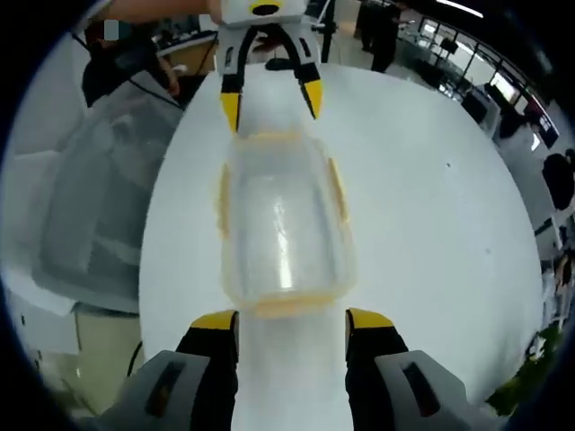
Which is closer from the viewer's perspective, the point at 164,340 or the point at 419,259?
the point at 164,340

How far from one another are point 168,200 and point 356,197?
0.28m

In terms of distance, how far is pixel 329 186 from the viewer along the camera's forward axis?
26.3 centimetres

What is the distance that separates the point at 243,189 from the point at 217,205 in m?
0.04

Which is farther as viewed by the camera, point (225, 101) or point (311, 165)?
point (311, 165)

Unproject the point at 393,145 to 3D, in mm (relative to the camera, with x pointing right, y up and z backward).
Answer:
(206, 149, -314)

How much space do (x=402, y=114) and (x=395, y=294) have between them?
438 mm

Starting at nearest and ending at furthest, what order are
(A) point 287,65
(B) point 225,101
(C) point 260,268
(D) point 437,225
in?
1. (B) point 225,101
2. (C) point 260,268
3. (D) point 437,225
4. (A) point 287,65

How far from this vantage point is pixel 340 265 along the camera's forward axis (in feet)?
0.71

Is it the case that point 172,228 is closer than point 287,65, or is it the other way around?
point 172,228

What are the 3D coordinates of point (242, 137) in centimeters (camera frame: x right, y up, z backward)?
(-8.2, 14.3, -30.1)

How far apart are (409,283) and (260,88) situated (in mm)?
502

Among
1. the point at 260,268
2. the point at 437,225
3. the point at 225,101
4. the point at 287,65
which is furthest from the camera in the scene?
the point at 287,65

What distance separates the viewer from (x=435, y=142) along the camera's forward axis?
34.0 centimetres

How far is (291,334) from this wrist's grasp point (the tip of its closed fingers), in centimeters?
9.0

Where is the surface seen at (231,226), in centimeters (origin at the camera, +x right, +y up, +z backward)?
(-7.4, -0.8, -23.4)

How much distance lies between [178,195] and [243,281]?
0.16m

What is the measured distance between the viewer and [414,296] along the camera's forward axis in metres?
0.20

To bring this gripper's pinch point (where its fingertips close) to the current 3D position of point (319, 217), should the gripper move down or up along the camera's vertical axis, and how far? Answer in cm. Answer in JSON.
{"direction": "up", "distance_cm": 5.8}

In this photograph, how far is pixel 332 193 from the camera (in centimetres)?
25.8

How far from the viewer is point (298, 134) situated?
307 mm

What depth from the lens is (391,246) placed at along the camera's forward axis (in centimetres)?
22.8

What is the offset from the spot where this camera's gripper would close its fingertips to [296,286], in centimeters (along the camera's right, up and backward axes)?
(-0.3, -2.0, -7.8)

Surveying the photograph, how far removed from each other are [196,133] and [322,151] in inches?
9.56

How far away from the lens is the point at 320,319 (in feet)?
0.63

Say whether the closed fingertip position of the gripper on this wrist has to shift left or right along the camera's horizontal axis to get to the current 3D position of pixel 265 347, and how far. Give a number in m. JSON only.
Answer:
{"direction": "left", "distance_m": 0.038}

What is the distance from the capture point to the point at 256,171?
0.27 metres
